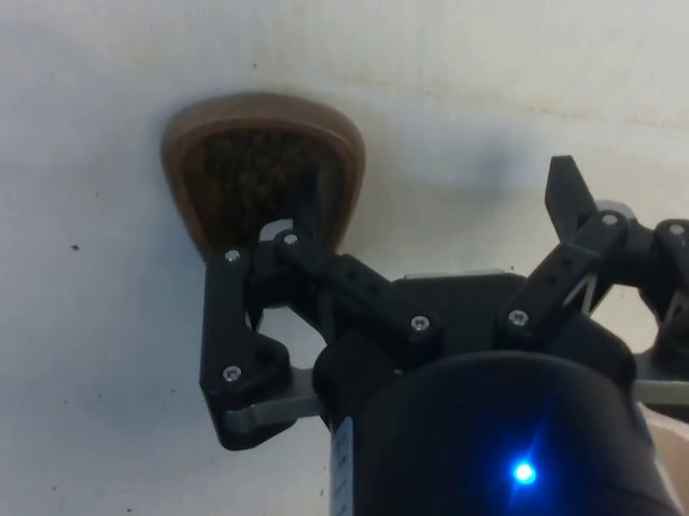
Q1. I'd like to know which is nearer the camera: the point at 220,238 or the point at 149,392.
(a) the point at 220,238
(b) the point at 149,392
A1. (a)

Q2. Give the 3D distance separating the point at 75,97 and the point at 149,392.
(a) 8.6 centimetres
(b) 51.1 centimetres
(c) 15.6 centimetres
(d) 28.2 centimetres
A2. (c)

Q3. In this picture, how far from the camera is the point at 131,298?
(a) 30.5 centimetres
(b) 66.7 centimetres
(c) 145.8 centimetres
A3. (a)

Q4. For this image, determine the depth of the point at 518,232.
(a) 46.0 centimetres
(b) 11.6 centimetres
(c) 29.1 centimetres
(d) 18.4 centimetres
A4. (c)

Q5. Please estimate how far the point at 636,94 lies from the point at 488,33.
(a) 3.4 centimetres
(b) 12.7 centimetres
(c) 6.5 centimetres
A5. (c)

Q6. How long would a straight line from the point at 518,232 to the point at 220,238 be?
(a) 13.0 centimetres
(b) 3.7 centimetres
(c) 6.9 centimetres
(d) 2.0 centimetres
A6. (a)

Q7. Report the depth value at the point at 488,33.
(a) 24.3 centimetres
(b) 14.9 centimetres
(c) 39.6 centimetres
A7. (a)

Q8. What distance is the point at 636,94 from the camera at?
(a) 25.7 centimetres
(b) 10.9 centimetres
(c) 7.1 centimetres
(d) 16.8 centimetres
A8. (a)

